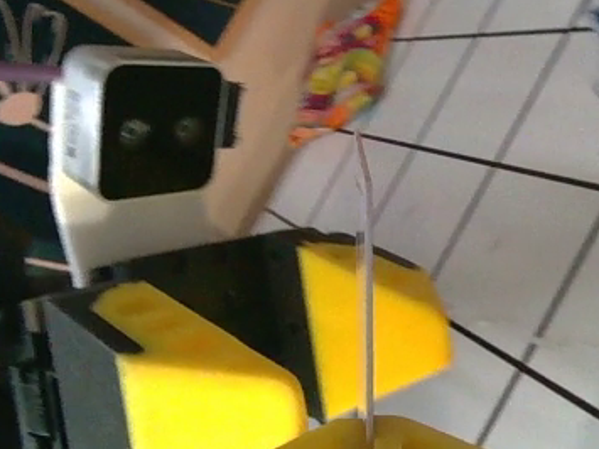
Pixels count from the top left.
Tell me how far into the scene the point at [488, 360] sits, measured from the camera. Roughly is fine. Somewhere near 0.34 m.
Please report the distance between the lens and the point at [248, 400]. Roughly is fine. About 0.14 m from the camera.
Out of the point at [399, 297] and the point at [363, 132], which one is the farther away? The point at [363, 132] is the more distant one.
